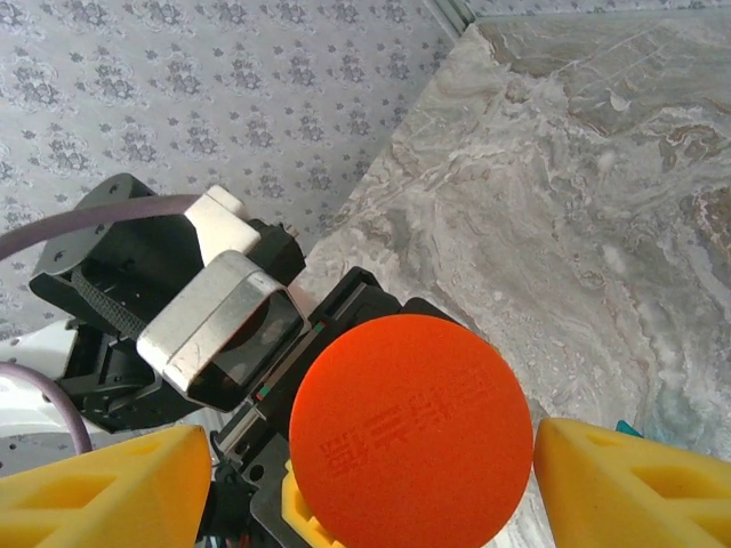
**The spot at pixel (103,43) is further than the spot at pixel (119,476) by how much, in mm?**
490 mm

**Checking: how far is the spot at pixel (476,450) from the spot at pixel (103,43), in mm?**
677 mm

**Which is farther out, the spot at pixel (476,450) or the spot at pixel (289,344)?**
the spot at pixel (289,344)

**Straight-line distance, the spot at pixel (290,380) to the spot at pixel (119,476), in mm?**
110 mm

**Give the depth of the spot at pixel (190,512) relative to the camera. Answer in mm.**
85 mm

